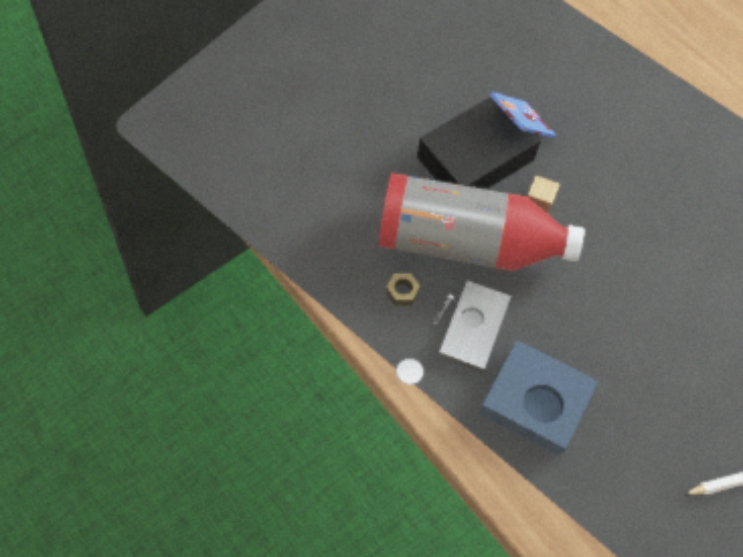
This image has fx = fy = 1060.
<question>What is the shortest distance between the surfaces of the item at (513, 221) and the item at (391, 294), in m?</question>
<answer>0.019 m</answer>
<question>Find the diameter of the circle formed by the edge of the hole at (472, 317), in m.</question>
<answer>0.021 m</answer>
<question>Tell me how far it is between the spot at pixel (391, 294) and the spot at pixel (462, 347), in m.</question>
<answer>0.078 m</answer>
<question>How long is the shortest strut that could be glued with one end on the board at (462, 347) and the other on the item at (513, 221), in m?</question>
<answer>0.016 m</answer>
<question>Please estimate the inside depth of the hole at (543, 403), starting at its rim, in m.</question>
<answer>0.011 m</answer>
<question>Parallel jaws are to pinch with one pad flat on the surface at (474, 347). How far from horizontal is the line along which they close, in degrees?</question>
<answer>90 deg</answer>
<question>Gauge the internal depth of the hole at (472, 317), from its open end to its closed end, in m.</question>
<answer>0.007 m</answer>
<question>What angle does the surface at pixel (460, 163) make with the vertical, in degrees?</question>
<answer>89 deg</answer>
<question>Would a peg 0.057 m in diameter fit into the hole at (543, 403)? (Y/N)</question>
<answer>N</answer>
